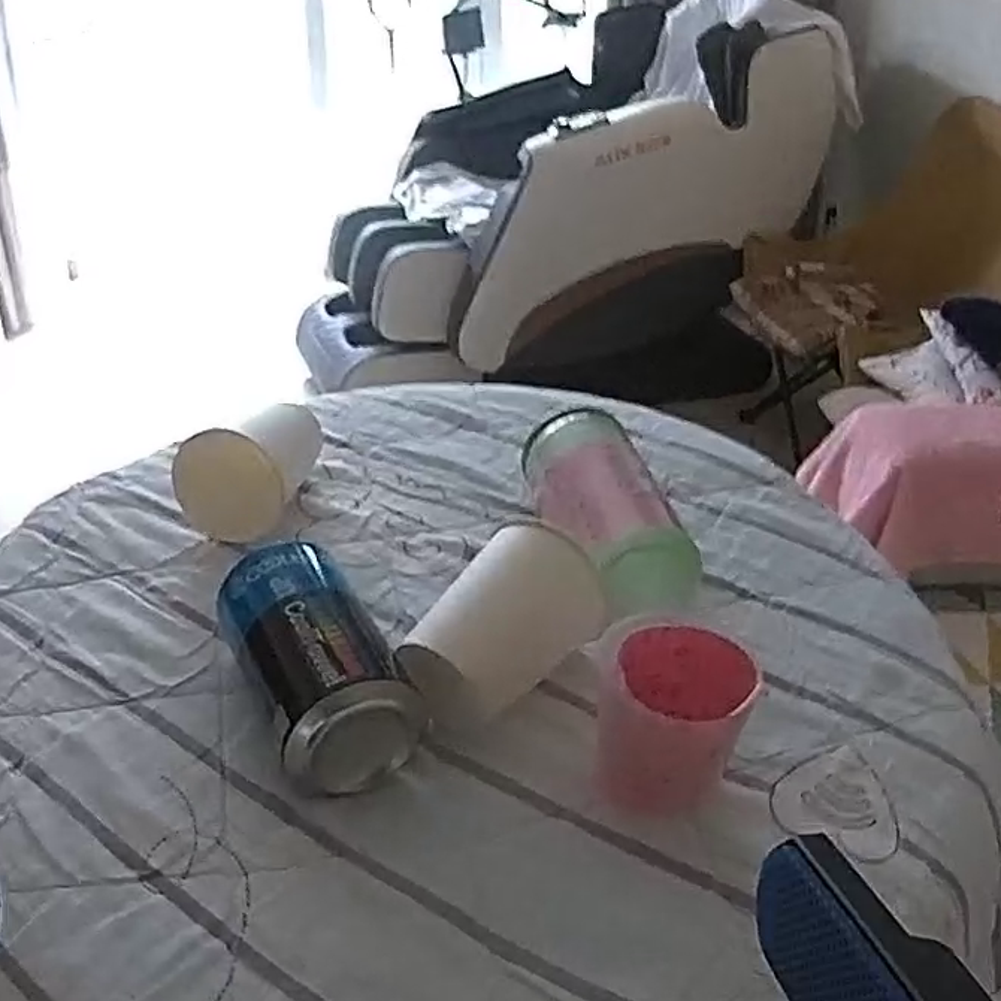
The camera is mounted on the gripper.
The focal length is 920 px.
How much distance separates the camera from the pink cup seen at <677, 689>?
~385 millimetres

How wide do my fingers need to spread to hold the dark CoolTowel tin can?
~54 millimetres

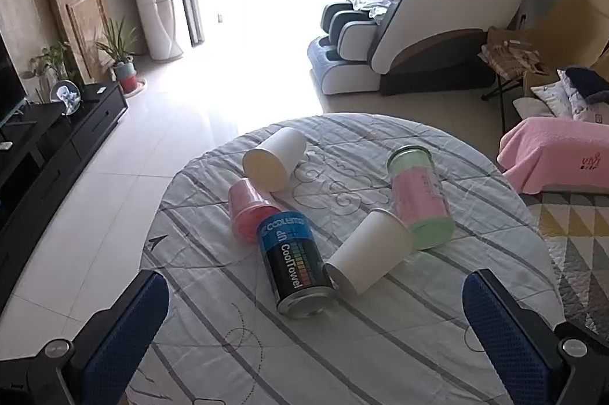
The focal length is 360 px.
How much distance separates the camera from the pink cup seen at <248, 205>?
~428 millimetres

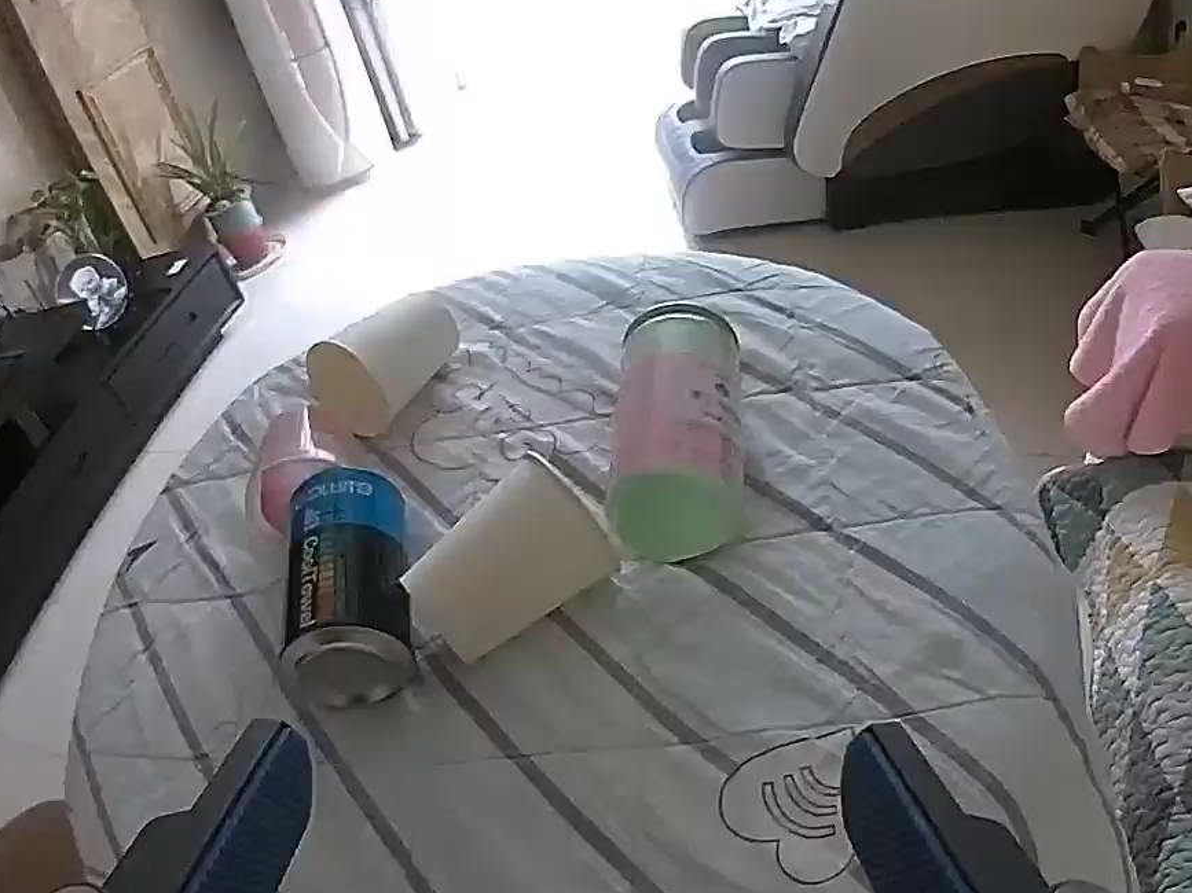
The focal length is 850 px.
How much distance separates the camera from the blue-and-black metal can?
~366 millimetres

